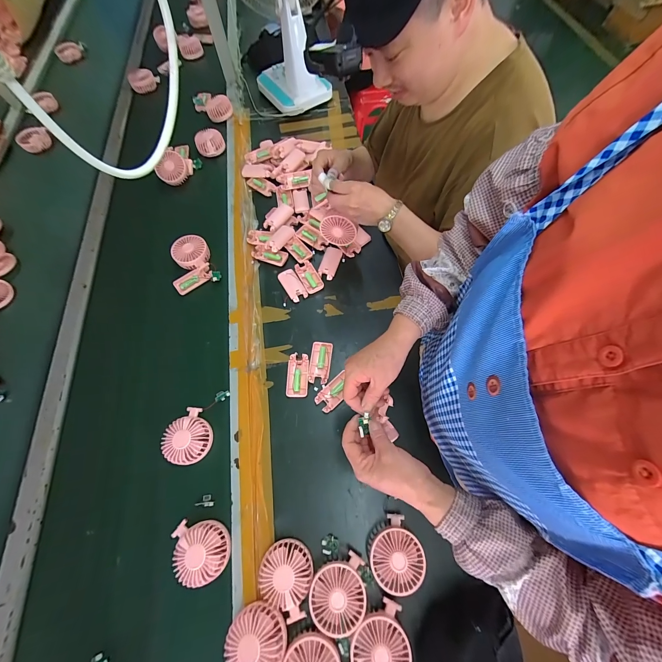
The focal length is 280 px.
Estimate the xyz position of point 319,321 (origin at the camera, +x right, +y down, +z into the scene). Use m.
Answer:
(-0.029, -0.024, 0.700)

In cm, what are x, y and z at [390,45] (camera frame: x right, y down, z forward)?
(8.5, -41.2, 41.1)

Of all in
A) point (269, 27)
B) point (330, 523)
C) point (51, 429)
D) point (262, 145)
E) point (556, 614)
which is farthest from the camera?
point (269, 27)

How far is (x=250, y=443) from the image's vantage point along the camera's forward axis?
57.7cm

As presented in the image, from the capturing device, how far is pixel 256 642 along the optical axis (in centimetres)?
42.1

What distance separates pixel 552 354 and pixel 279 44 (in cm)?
172.8

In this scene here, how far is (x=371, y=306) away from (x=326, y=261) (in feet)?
0.58

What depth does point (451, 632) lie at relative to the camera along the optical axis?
453 mm

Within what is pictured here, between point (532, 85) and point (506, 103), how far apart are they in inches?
3.90

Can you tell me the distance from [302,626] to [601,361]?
0.58 metres

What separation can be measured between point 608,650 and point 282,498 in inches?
17.50

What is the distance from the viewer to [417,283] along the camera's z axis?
0.38 metres

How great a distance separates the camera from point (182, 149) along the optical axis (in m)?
0.96

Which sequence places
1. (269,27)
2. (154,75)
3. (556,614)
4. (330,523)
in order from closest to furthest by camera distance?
(556,614) → (330,523) → (154,75) → (269,27)

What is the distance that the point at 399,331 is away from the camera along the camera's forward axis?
0.37 m

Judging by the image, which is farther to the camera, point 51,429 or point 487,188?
point 51,429

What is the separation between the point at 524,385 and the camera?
0.20 m

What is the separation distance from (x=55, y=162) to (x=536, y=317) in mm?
1576

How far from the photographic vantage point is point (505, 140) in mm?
464

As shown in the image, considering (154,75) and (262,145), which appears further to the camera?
(154,75)

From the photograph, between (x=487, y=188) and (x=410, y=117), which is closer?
(x=487, y=188)

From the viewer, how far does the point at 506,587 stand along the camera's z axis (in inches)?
10.66

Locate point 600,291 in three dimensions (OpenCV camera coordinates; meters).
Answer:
(0.159, -0.023, 0.168)
